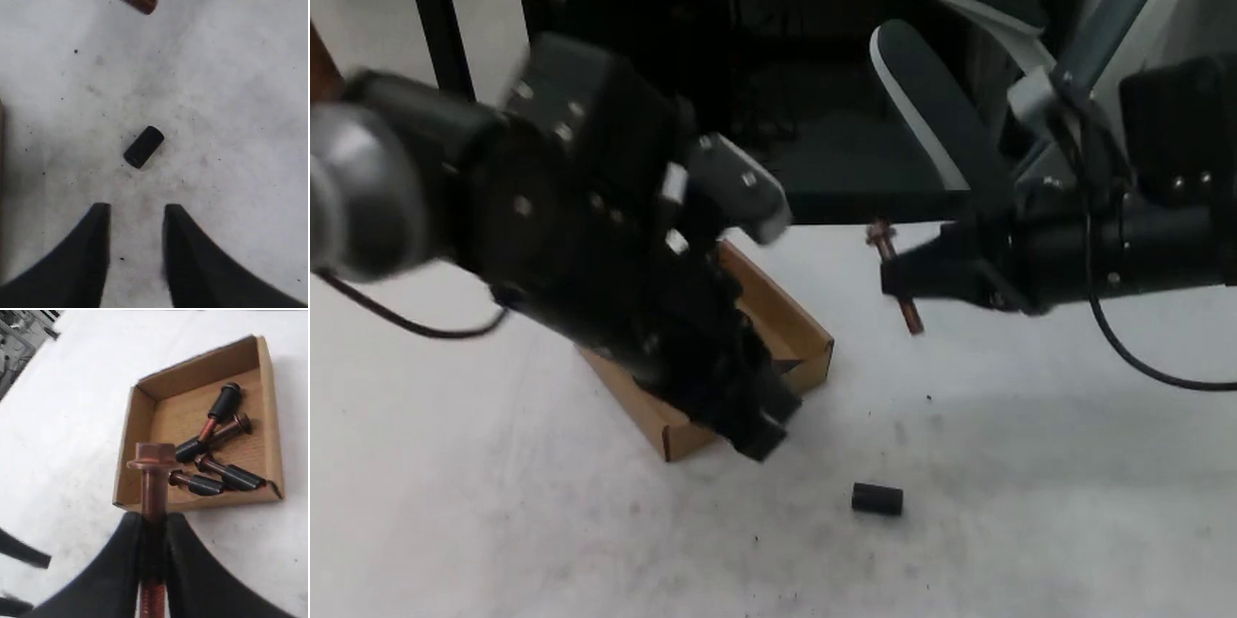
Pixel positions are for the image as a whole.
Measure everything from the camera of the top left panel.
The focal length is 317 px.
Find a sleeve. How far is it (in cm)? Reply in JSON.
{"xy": [144, 147], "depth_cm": 22.9}
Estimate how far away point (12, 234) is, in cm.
21.4
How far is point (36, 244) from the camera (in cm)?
21.5
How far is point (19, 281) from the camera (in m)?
0.07
